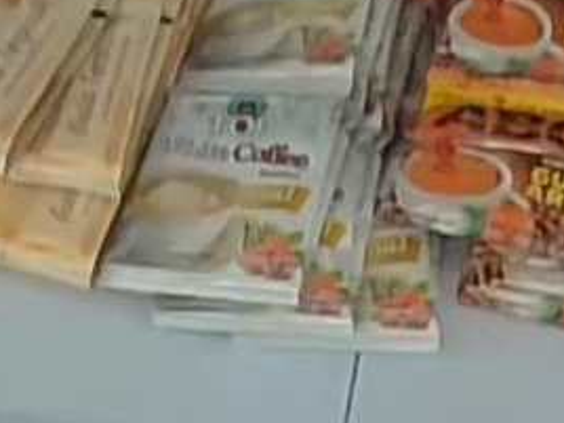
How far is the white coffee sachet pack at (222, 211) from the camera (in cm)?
49.9
